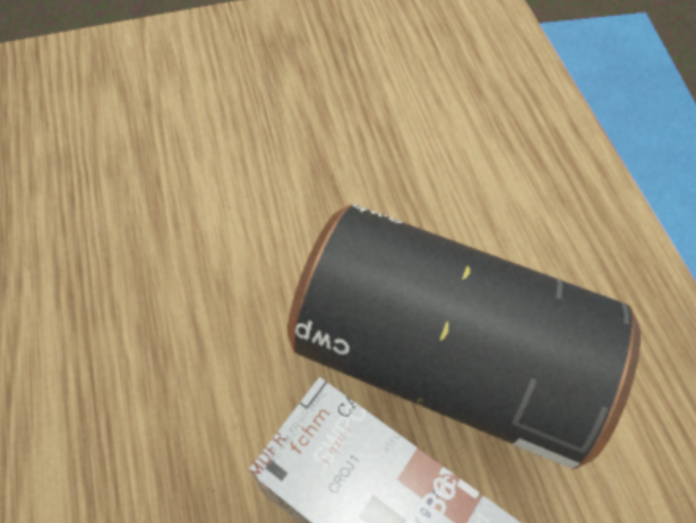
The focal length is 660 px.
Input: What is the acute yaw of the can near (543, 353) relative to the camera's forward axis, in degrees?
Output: 69
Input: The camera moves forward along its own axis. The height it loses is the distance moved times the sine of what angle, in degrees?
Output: 63
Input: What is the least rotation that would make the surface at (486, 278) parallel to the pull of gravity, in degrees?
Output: 73
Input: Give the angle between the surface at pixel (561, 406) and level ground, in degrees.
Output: 44
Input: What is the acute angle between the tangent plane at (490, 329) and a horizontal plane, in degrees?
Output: 16
